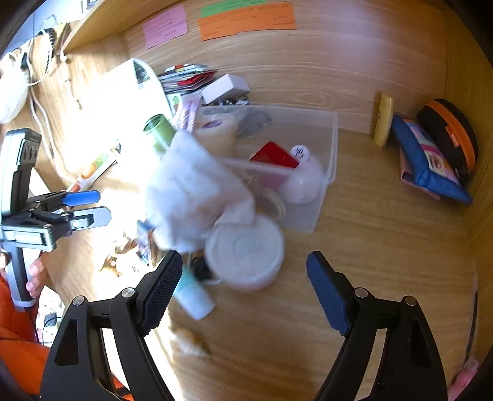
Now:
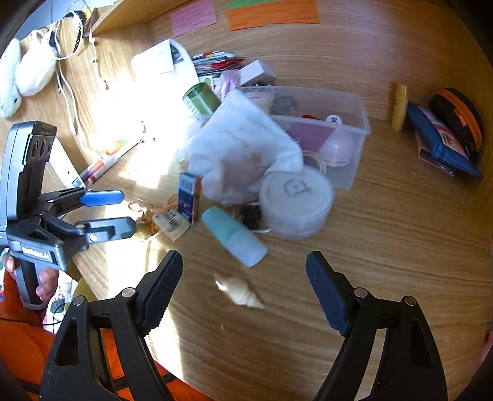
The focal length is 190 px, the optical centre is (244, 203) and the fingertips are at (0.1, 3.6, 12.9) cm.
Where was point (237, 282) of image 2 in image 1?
[185, 333]
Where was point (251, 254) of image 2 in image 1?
[199, 307]
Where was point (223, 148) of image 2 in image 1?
[170, 200]
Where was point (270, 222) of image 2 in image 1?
[220, 276]
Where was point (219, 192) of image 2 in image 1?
[170, 244]
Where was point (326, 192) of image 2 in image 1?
[275, 249]
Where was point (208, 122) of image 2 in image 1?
[158, 167]
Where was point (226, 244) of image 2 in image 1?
[178, 296]
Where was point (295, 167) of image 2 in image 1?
[246, 219]
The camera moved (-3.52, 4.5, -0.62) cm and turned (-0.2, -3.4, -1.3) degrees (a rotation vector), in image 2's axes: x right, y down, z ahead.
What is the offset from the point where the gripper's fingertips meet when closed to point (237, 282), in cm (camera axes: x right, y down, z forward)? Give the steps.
Match in image 1: (185, 333)
Lens distortion: too large to triangulate
Depth by eye ~ 13.6 cm
Right of the camera ~ -0.5 cm
Down from the camera ~ 6.0 cm
Offset = (right, down, depth) - fingertips = (-0.5, 6.0, 13.6) - (0.1, 3.6, 12.9) = (-0.6, 2.4, 0.7) cm
Between the fingers? no
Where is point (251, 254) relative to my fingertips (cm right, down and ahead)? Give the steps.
Match in image 1: (199, 307)
Lens distortion: too large to triangulate
Depth by eye ~ 13.8 cm
Right of the camera = (x - centre x) * depth / focal length = (251 - 244) * 13.8 / 190 = 0.5 cm
Down from the camera = (y - centre y) * depth / focal length = (254 - 203) * 13.8 / 190 = 3.7 cm
Offset = (right, down, depth) - fingertips = (0.5, 3.7, 13.8) - (0.1, 3.6, 12.9) = (0.4, 0.1, 0.9) cm
Between the fingers? maybe
